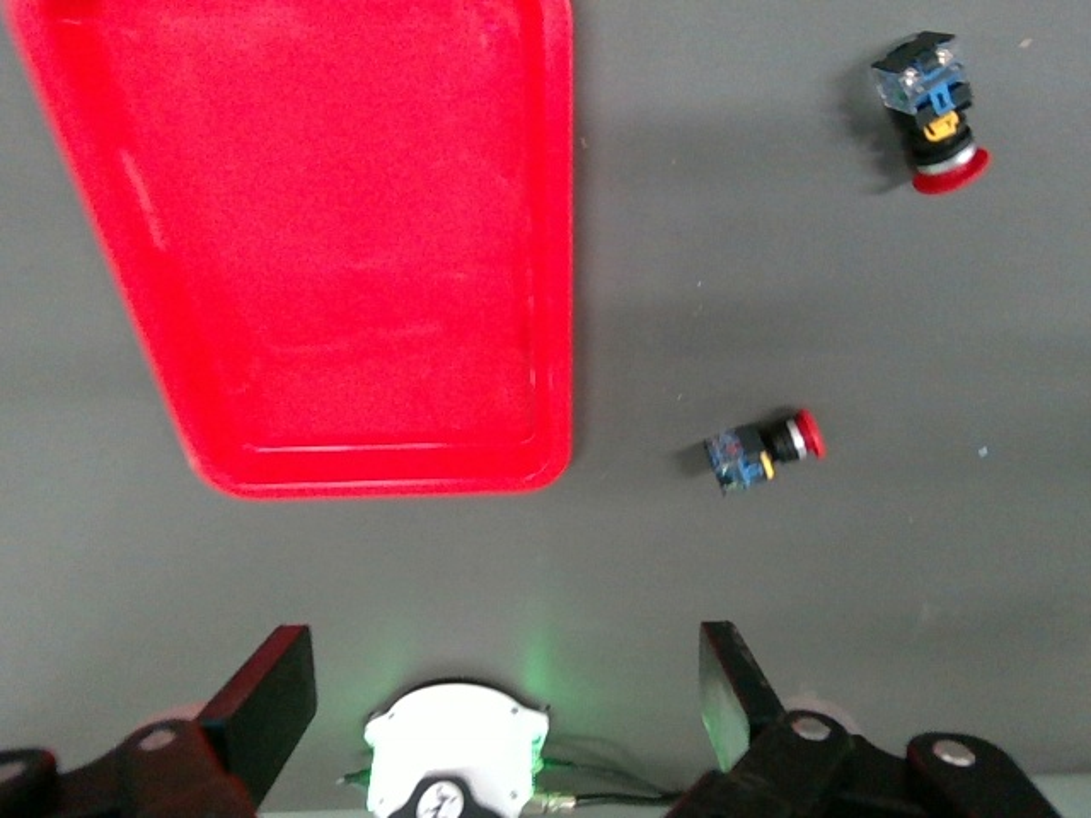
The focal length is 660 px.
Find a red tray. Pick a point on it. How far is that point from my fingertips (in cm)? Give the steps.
Where the fingertips would meet: at (509, 666), depth ≈ 16.4 cm
Red tray: at (343, 256), depth ≈ 40.5 cm
Forward = object depth - fingertip depth = 40.5 - 16.4 = 24.1 cm
Right of the fingertips ≈ -11.7 cm
Down from the fingertips ≈ -16.1 cm
Distance = √(forward² + right² + down²) = √(24.1² + (-11.7)² + (-16.1)²) = 31.3 cm
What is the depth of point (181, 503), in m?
0.512
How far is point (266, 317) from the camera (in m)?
0.427
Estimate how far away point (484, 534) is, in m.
0.537
